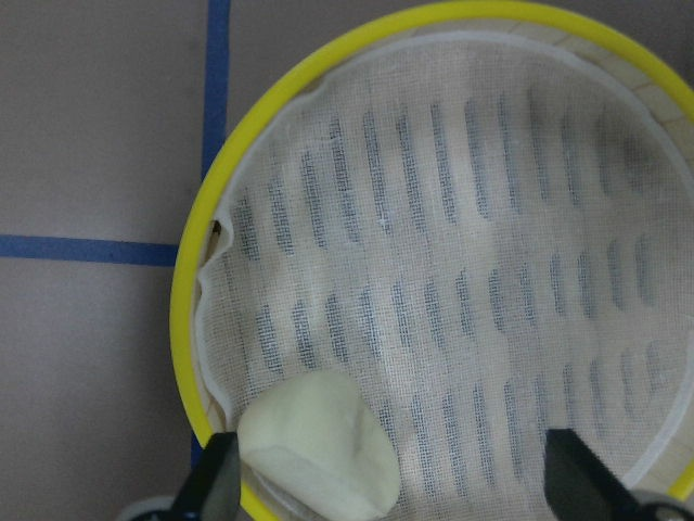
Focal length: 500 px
Looking at this photo, what's the depth of the spot at (20,30)? No need to be exact.
21 cm

The spot at (137,391) or the spot at (238,268), which one's closer?
the spot at (238,268)

Can you measure the spot at (501,388) to the spot at (20,30)? No need to be exact.
26 cm

Find the depth of the spot at (13,481). No need to be exact.
23 cm

From the camera, how far is the spot at (359,217)? No need to be exact.
21 cm

What's the depth to the spot at (64,422)? No need to be exact.
23 cm

